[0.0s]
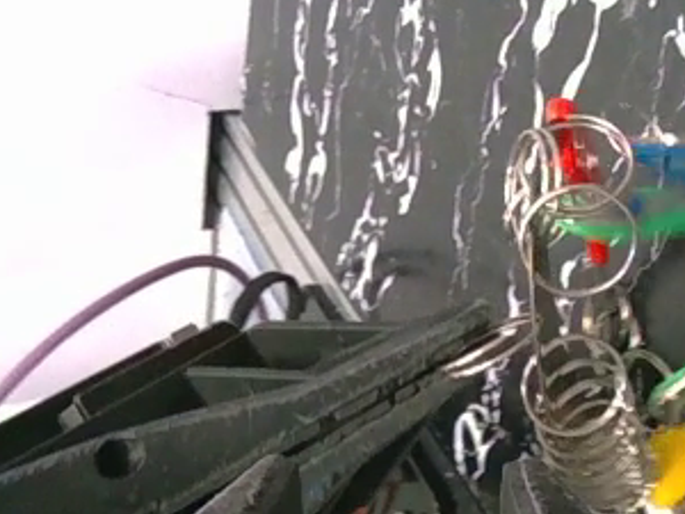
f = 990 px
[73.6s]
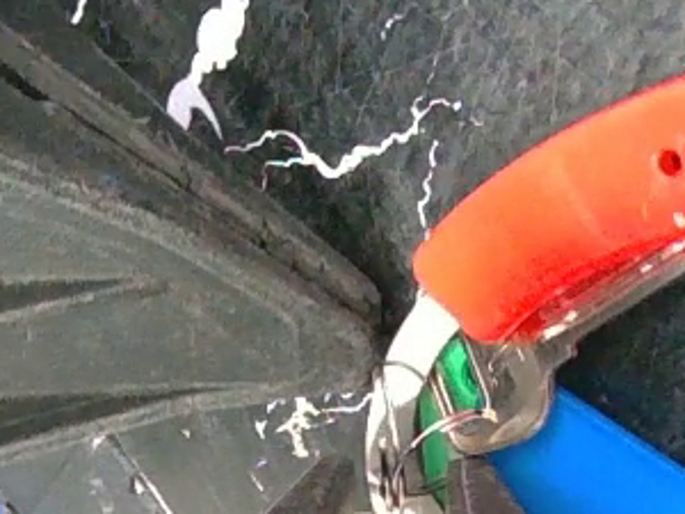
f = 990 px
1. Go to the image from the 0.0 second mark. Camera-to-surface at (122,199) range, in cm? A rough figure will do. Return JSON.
{"answer_cm": 75}
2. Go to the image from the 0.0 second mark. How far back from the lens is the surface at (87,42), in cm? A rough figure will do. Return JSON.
{"answer_cm": 68}
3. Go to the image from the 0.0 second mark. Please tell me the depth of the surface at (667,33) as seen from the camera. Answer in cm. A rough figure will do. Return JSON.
{"answer_cm": 28}
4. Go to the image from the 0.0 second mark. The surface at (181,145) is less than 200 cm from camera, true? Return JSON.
{"answer": true}
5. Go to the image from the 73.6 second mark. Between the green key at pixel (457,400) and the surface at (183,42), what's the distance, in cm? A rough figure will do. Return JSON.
{"answer_cm": 8}
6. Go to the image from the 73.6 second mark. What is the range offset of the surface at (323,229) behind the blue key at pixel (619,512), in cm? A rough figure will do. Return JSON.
{"answer_cm": 4}
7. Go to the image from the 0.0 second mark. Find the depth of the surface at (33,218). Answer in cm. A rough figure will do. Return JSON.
{"answer_cm": 73}
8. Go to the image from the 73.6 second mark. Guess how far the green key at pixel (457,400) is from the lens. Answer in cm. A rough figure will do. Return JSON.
{"answer_cm": 14}
